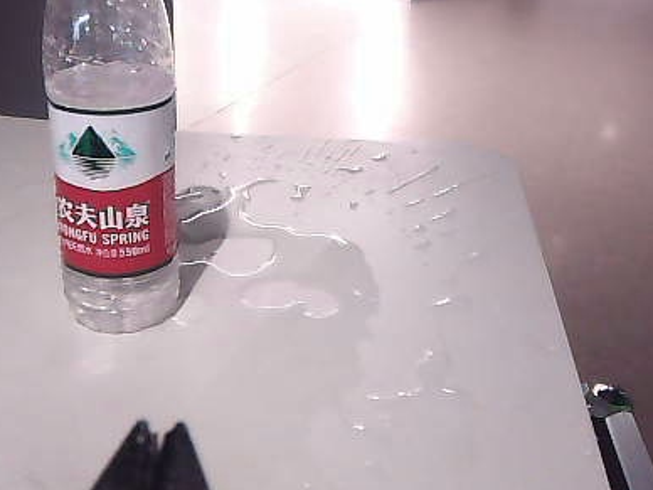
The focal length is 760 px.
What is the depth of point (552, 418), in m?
0.354
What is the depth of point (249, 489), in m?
0.313
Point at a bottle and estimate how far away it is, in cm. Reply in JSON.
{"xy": [113, 117], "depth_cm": 36.2}
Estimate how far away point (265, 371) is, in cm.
38.4
